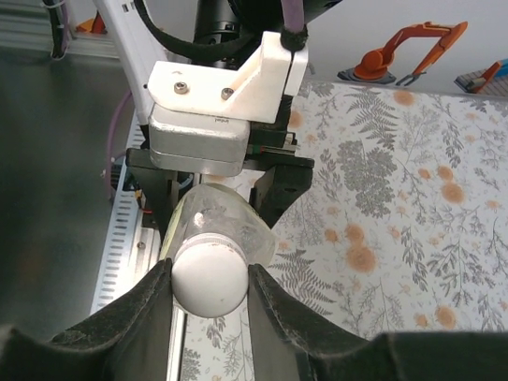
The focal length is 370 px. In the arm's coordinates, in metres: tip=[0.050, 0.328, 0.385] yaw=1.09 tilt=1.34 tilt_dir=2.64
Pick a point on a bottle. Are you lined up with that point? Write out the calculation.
Bottle: at (216, 236)
Where the gripper would land if lowered straight down: (210, 270)
Error right in the image ≈ 0.002 m
Error up in the image ≈ 0.012 m
Image right, in the arm's axes = (cos(yaw), sin(yaw)) = (cos(1.09), sin(1.09)) = (0.462, 0.887)
Image up, in the arm's axes = (-sin(yaw), cos(yaw)) = (-0.887, 0.462)
Move = error right * image right + error up * image up = 0.002 * (0.462, 0.887) + 0.012 * (-0.887, 0.462) = (-0.010, 0.007) m
Goal = tip + move = (0.050, 0.328) + (-0.010, 0.007) = (0.040, 0.335) m
Distance to move = sqrt((-0.010)^2 + 0.007^2) = 0.012 m
Lined up (within 0.02 m)? 0.012 < 0.02, so yes
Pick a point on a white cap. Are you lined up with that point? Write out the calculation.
White cap: at (210, 271)
Where the gripper would land if lowered straight down: (210, 270)
Error right in the image ≈ -0.001 m
Error up in the image ≈ -0.003 m
Image right, in the arm's axes = (cos(yaw), sin(yaw)) = (cos(1.09), sin(1.09)) = (0.462, 0.887)
Image up, in the arm's axes = (-sin(yaw), cos(yaw)) = (-0.887, 0.462)
Move = error right * image right + error up * image up = -0.001 * (0.462, 0.887) + (-0.003) * (-0.887, 0.462) = (0.002, -0.002) m
Goal = tip + move = (0.050, 0.328) + (0.002, -0.002) = (0.052, 0.326) m
Distance to move = sqrt(0.002^2 + (-0.002)^2) = 0.003 m
Lined up (within 0.02 m)? 0.003 < 0.02, so yes
